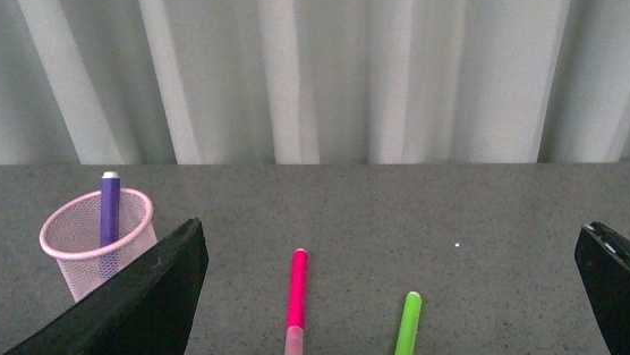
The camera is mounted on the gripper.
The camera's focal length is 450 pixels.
[request] Suppose the purple pen at (x=111, y=179) leans over sideways onto the pink pen at (x=299, y=263). Which side of the purple pen at (x=111, y=179) should be propped, right or left, camera's view?
[reply] Right.
[request] From the camera's view, which way would the purple pen at (x=111, y=179) have to be slid to move it away from the gripper, left or right?
[reply] Left.
